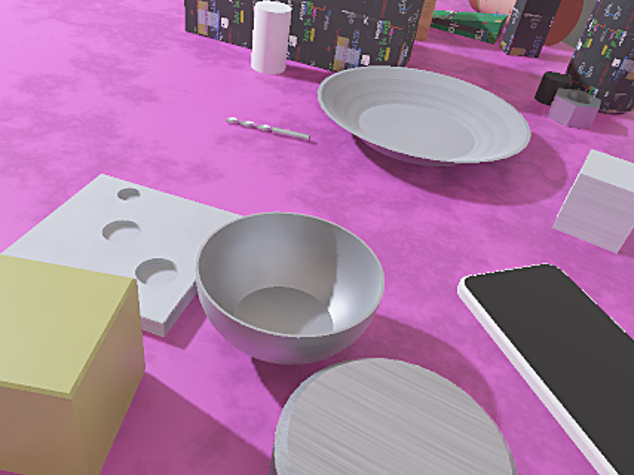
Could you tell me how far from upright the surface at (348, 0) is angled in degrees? ~0 degrees
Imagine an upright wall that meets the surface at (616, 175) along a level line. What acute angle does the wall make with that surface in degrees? ~90 degrees
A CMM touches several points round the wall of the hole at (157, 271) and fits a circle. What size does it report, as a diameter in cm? ~2 cm
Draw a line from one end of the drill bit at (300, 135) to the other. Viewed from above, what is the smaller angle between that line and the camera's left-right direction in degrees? ~13 degrees
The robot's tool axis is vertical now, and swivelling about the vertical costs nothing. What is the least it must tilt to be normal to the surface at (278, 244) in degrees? ~68 degrees
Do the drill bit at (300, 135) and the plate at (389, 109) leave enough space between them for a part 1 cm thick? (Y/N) Y
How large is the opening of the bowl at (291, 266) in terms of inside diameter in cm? ~8 cm
